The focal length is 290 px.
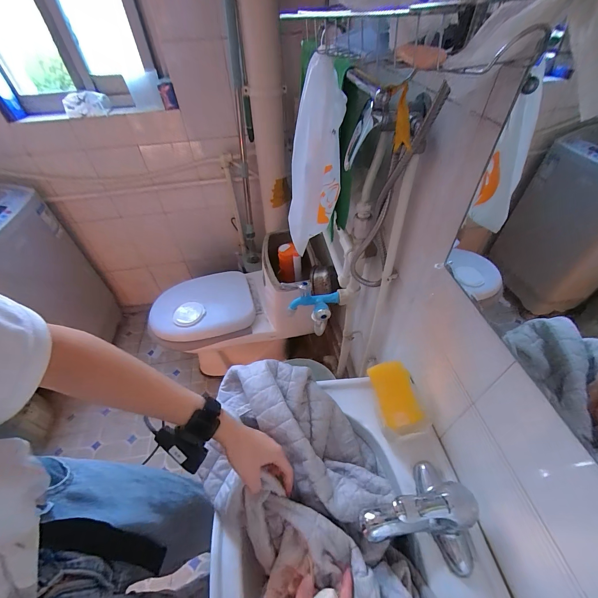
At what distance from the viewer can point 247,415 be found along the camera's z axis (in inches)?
20.20

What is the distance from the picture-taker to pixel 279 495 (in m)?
0.42

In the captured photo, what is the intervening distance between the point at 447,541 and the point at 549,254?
5.812 feet

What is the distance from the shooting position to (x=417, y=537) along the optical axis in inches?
16.52

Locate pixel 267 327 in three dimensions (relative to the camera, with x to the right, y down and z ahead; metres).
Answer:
(-0.124, 0.114, 1.143)

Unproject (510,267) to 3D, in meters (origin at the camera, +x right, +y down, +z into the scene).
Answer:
(1.282, -0.191, 1.761)

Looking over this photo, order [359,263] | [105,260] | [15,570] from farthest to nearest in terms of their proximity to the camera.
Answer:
[105,260]
[359,263]
[15,570]

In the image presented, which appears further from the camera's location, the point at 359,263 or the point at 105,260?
the point at 105,260

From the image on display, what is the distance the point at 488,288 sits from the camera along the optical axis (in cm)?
118.8

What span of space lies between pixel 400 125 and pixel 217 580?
657 mm

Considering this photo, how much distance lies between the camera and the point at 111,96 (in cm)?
110.0

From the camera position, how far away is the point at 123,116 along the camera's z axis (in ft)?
3.60

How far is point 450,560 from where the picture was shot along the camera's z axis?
0.40 metres

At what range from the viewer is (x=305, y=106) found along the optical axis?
39.6cm

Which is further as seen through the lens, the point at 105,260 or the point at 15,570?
the point at 105,260

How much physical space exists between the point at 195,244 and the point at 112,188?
41.9cm

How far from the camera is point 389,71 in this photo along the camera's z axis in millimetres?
301

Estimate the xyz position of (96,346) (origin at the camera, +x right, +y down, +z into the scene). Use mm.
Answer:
(-230, 53, 330)

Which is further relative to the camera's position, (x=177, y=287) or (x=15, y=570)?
(x=177, y=287)

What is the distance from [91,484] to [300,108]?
0.58 m

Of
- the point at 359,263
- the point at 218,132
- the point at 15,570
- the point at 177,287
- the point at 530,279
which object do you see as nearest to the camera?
the point at 15,570

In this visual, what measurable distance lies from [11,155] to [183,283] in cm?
78.4

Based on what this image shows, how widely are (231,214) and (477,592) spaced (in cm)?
139.7
